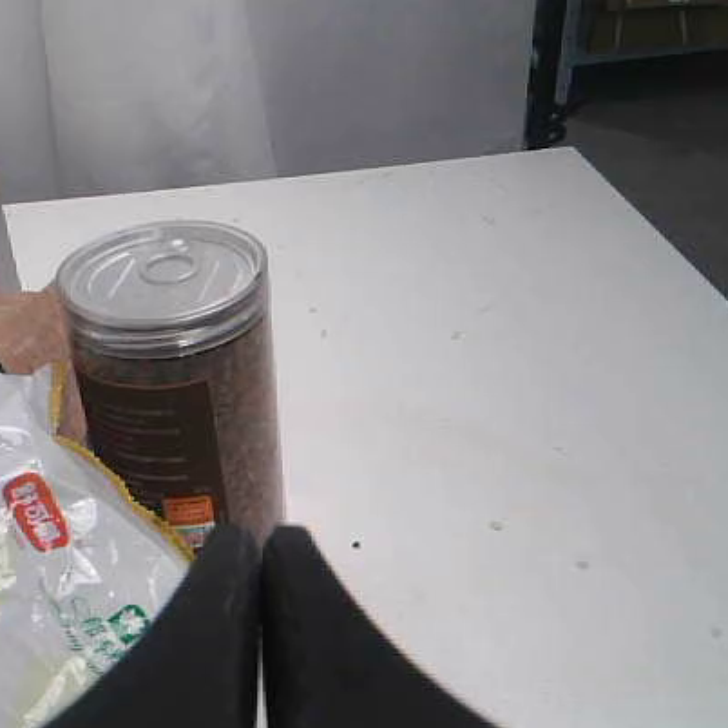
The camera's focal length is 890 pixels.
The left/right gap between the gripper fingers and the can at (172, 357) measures 2.2 cm to the left.
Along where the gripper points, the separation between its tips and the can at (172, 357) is 15.7 cm.
